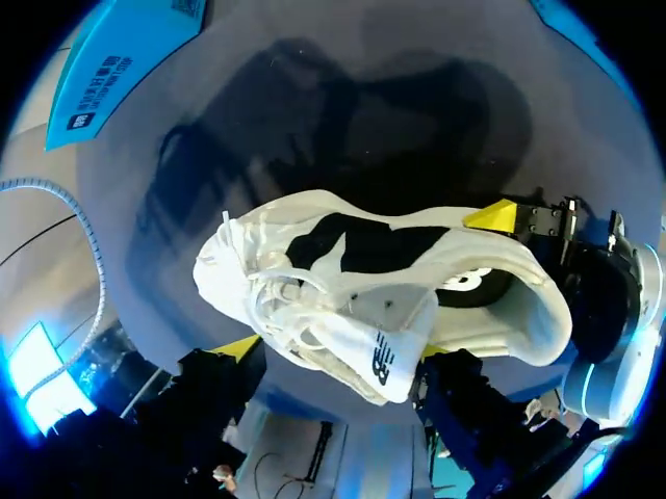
Say which is nearer to the lens: the spot at pixel (x=400, y=217) or the spot at pixel (x=485, y=358). Tell me briefly.
The closer one is the spot at pixel (x=400, y=217).
Give the depth of the spot at pixel (x=314, y=143) relative to the camera. Tell me briefly.
Approximately 16.1 cm.
The spot at pixel (x=362, y=237) is how far from the camera? Tell me briefly.
12.2 cm from the camera.
Say the depth of the spot at pixel (x=316, y=284). Tell me briefly.
Looks like 10.8 cm.
Please estimate how far the spot at pixel (x=244, y=89) lies from the spot at pixel (x=441, y=359). Tell me briefly.
Roughly 24.0 cm in a straight line.
What is the distance between the camera and the spot at pixel (x=441, y=359)? Tell me briefly.
Roughly 7.1 cm from the viewpoint.
distance camera the spot at pixel (x=244, y=89)
Tell me briefly.
About 14.7 cm from the camera.
